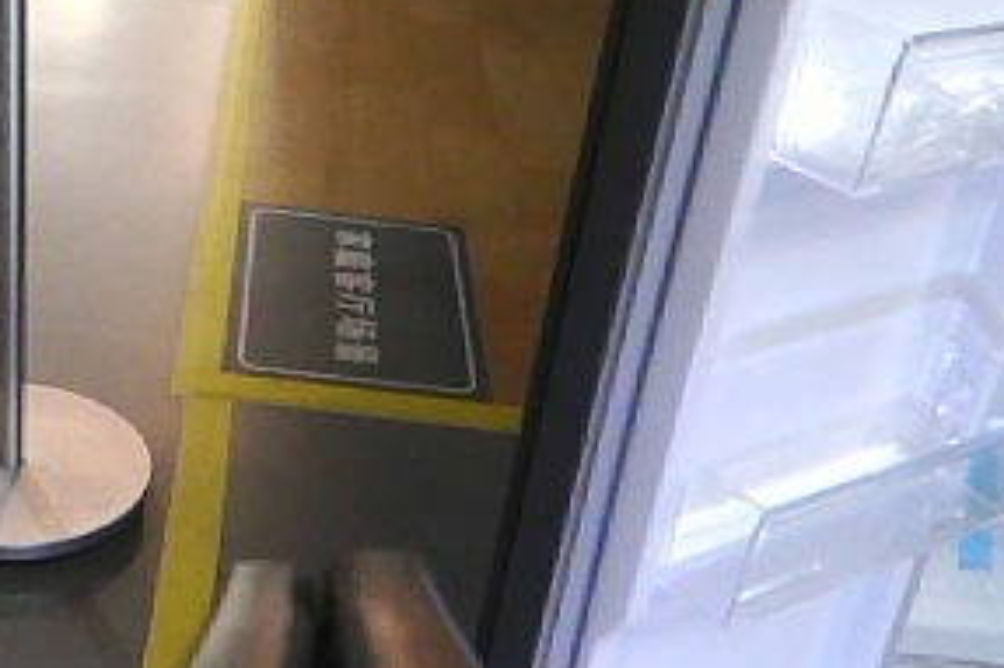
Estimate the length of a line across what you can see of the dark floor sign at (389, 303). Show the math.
Real size ≈ 29.7 cm
Edges: (239, 286), (475, 314)
Apparent size = sqrt((475 - 239)^2 + (314 - 286)^2) = 238 px
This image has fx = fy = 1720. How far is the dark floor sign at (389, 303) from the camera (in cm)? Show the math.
Distance = focal length * real size / apparent size = 1720 * 29.7 / 238 = 214.6 cm
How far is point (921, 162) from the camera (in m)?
0.883
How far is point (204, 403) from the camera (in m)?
1.891
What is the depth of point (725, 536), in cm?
103.2
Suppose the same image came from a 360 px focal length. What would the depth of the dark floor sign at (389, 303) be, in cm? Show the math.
Distance = focal length * real size / apparent size = 360 * 29.7 / 238 = 44.9 cm
